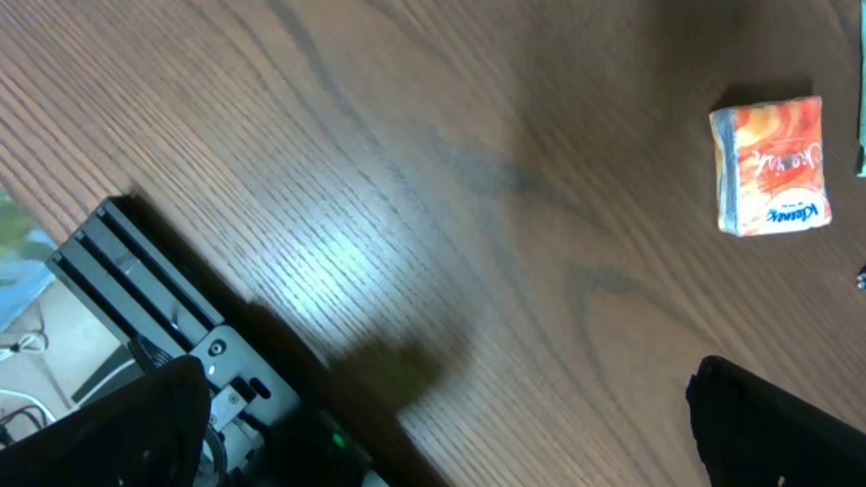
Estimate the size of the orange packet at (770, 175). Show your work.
Physical span ≈ 7.1 cm
Endpoints: (764, 105), (776, 232)
Apparent span = sqrt((776 - 764)^2 + (232 - 105)^2) = 128 px
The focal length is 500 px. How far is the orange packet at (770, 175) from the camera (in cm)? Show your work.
Depth = focal length * physical span / apparent span = 500 * 7.1 / 128 = 27.7 cm
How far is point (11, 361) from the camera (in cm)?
33.5
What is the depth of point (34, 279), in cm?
33.0
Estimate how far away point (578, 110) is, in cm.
30.5
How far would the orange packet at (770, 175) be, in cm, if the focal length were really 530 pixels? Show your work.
Depth = focal length * physical span / apparent span = 530 * 7.1 / 128 = 29.4 cm
